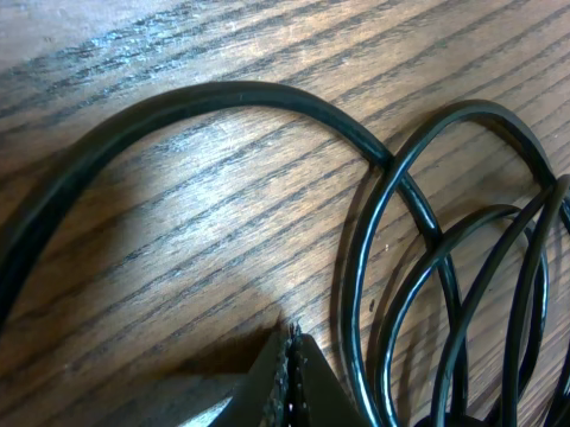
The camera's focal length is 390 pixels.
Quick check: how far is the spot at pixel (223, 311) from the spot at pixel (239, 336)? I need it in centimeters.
0.8cm
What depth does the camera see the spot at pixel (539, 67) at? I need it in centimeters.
13.4cm
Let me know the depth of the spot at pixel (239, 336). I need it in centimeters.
9.2cm
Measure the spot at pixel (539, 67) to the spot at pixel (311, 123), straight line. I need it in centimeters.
9.9cm
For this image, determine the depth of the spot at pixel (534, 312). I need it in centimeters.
14.9cm
